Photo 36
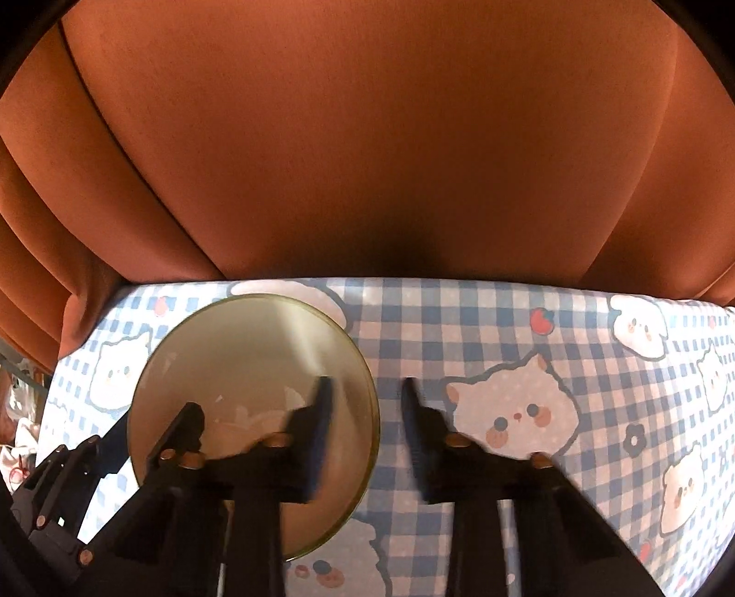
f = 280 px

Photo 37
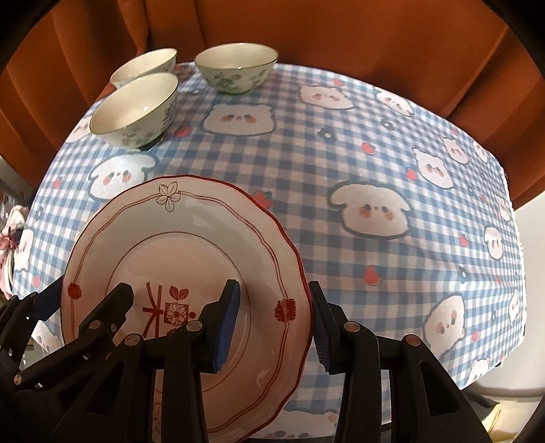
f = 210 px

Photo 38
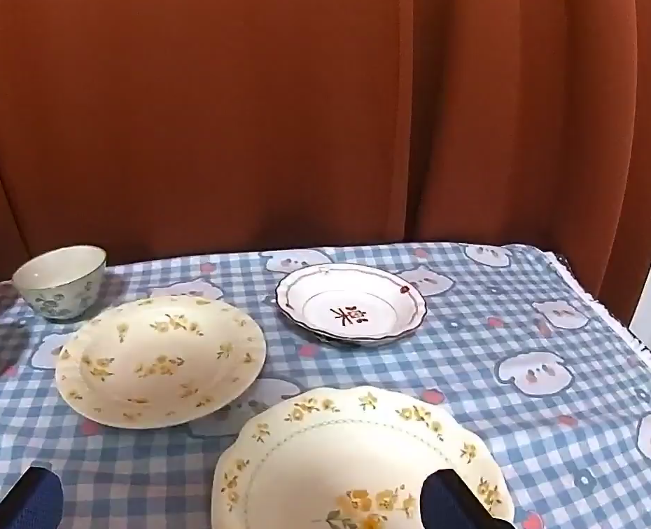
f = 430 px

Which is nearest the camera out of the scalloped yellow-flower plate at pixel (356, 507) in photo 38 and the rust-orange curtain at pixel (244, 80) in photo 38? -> The scalloped yellow-flower plate.
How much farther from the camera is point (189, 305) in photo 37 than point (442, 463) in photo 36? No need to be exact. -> 5 cm.
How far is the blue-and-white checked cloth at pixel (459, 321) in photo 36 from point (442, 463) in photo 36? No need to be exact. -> Approximately 14 cm.
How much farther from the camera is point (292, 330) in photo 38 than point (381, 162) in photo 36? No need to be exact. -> 35 cm.
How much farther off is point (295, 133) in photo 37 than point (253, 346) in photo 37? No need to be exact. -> Approximately 15 cm.
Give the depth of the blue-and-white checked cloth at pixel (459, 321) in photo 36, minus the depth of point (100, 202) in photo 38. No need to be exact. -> -37 cm.
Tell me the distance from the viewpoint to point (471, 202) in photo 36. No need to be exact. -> Approximately 16 cm.
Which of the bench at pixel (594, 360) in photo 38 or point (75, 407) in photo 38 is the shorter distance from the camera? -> Point (75, 407) in photo 38.
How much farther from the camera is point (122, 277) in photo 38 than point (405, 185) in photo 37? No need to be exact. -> 33 cm.
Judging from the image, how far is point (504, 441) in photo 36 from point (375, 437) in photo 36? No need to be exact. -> Approximately 11 cm.
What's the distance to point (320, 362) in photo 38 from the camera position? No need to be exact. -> Approximately 44 cm.
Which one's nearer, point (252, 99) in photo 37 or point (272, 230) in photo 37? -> Point (272, 230) in photo 37.
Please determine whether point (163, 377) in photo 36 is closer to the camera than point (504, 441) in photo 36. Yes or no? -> Yes.
